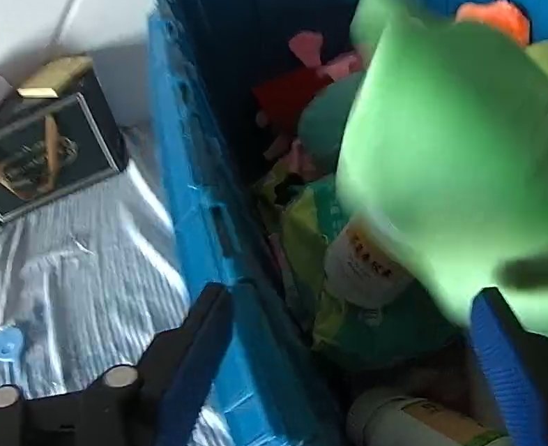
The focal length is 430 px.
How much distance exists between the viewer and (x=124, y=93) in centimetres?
73.9

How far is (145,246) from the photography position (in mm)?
583

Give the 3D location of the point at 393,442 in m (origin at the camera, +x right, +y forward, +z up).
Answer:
(0.053, 0.184, -0.107)

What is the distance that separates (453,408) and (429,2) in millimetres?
532

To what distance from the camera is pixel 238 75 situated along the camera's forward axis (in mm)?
513

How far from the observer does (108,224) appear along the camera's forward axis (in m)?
0.625

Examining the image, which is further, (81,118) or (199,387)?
(81,118)

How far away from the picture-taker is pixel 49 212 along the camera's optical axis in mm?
671

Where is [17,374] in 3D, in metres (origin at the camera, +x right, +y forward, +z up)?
(-0.350, 0.478, -0.207)

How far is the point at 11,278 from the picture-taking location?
59.0 centimetres

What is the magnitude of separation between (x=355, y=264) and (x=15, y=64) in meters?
0.708

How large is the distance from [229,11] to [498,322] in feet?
1.561

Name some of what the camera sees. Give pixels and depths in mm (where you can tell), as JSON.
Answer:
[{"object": "blurred green plush", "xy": [461, 183]}, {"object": "blue crate", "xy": [210, 239], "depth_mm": 169}, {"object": "black box", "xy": [35, 148], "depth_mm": 600}, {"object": "white ribbed cloth", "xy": [84, 266], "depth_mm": 580}]

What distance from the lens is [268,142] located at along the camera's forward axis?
1.755 feet

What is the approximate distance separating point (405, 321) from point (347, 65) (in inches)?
14.52

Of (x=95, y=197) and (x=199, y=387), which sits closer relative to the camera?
(x=199, y=387)

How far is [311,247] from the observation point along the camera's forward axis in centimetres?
23.9

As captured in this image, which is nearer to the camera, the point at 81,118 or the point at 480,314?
the point at 480,314
